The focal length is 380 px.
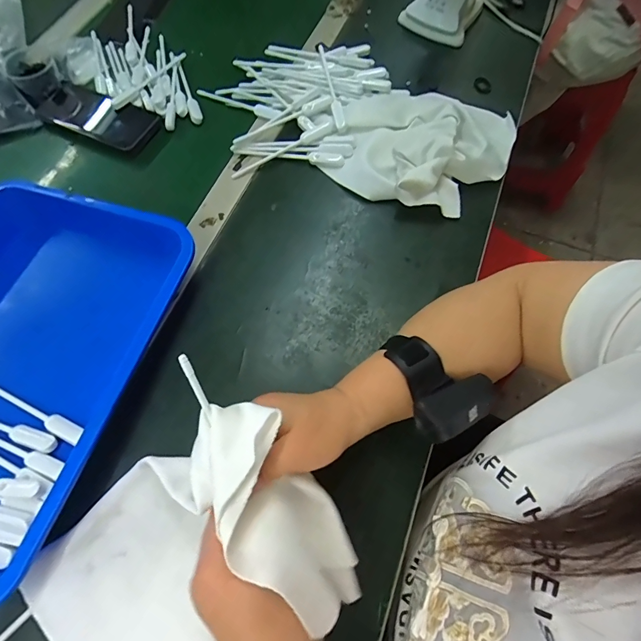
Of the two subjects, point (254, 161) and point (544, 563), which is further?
point (254, 161)

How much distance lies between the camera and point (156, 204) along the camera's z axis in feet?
1.887

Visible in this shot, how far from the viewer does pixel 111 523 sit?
327 millimetres

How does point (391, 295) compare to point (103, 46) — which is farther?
point (103, 46)

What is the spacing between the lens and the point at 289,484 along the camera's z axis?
27.9 cm

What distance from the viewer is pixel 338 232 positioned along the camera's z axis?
45.1 cm

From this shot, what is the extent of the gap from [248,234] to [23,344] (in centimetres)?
29.7

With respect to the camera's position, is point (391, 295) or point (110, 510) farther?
point (391, 295)

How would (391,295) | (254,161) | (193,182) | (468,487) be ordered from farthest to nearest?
(193,182) → (254,161) → (391,295) → (468,487)

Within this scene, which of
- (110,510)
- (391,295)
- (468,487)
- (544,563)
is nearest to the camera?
(544,563)

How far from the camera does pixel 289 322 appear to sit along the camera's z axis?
406 millimetres

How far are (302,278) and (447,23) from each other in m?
0.482

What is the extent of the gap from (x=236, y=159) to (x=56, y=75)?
0.302m

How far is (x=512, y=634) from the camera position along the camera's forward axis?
0.727 ft

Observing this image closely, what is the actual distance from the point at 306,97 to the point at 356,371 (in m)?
0.383

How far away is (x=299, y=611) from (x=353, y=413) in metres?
0.126

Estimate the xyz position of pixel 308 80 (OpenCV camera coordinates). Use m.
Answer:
(-0.016, -0.330, 0.523)

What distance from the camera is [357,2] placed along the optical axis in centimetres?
63.7

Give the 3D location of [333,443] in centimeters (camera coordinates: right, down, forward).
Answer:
(0.9, 9.2, 28.4)

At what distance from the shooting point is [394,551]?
1.060 feet

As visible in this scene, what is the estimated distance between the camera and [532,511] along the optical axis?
0.245 meters

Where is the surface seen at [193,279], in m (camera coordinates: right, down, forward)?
(-0.141, -0.046, 0.423)

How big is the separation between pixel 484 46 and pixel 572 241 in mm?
910
